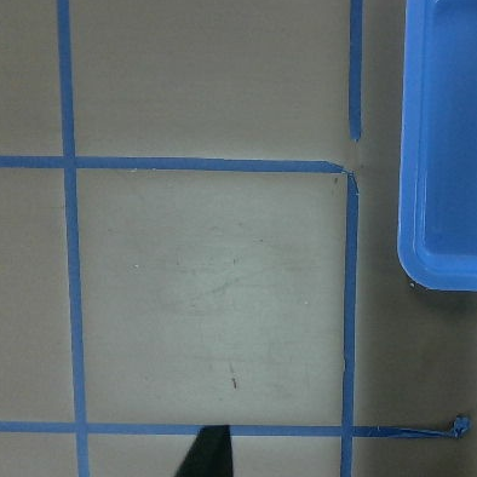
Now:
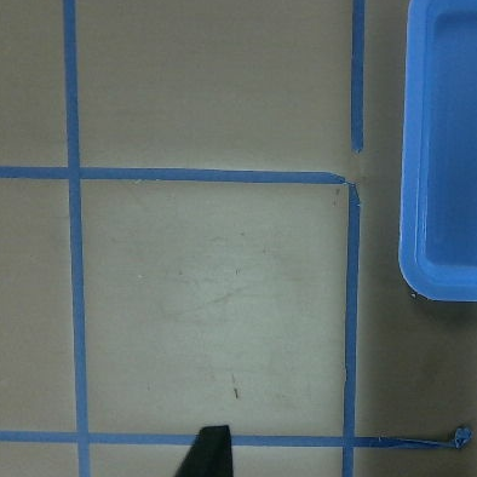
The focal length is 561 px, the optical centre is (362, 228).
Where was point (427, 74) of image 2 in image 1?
[427, 61]
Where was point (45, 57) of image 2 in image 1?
[39, 44]
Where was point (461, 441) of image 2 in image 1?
[460, 430]
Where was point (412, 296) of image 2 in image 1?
[410, 285]
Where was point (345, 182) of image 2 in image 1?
[343, 171]
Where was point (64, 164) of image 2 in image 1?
[60, 153]
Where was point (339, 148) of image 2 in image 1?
[337, 136]
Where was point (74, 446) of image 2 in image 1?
[72, 436]
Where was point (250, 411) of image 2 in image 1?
[248, 400]
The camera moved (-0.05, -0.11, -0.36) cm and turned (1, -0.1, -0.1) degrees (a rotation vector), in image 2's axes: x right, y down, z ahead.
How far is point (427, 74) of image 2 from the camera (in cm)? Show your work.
In image 1: (427, 61)
Lens distortion: small
Corrected for the turn = (427, 61) rotated by (-1, 0.1, 0.1) degrees = (428, 72)
Parallax in y = 72 − 74 = -2 px, too small to triangulate
Depth by eye ≈ 47.0 cm
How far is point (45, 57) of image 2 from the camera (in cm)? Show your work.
In image 1: (39, 44)
Lens distortion: small
Corrected for the turn = (39, 44) rotated by (-1, 0.1, 0.1) degrees = (42, 54)
Parallax in x = 42 − 45 = -3 px, too small to triangulate
Depth by eye ≈ 46.6 cm
